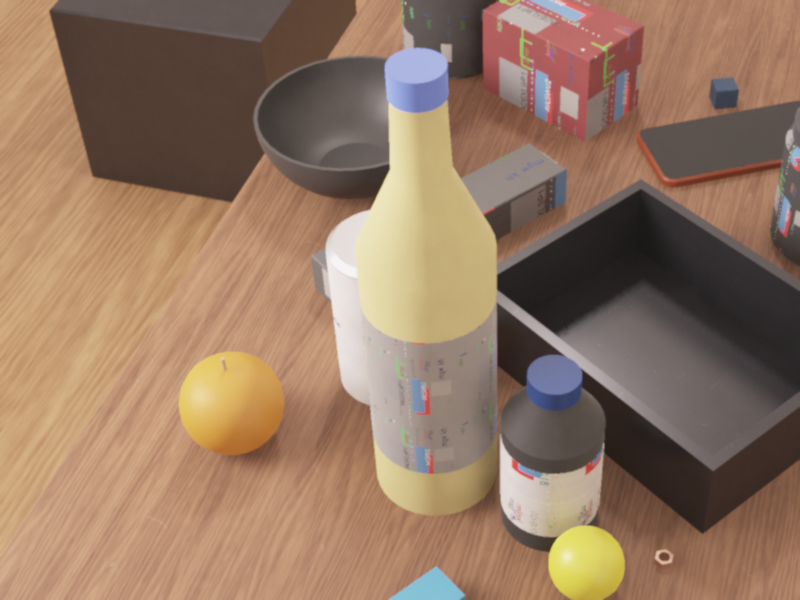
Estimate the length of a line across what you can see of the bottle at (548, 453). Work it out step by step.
Physical size ≈ 5.7 cm
Opposite edges: (501, 453), (602, 453)
Size in pixels = 602 - 501 = 101 px
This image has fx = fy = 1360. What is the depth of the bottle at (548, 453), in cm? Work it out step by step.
Distance = focal length × physical size / size in pixels = 1360 × 5.7 / 101 = 76.8 cm
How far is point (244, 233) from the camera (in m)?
1.034
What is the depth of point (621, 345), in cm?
92.4
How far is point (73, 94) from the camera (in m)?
2.493
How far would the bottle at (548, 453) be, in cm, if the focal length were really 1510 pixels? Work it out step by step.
Distance = focal length × physical size / size in pixels = 1510 × 5.7 / 101 = 85.2 cm
